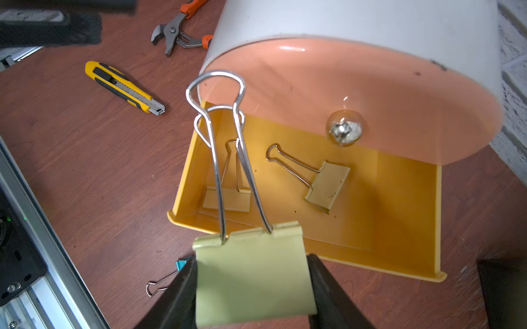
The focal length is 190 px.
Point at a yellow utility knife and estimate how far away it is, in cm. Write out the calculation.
Pixel: (101, 72)
Opposite edges: (87, 62), (162, 113)
Apparent size = √((162 − 87)² + (113 − 62)²) = 91 px
Real size ≈ 14.8 cm
Distance from the camera = focal length × real size ÷ apparent size = 190 × 14.8 ÷ 91 = 30.9 cm
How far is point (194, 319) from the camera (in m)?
0.08
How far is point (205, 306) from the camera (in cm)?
8.0
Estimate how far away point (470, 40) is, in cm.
7.9
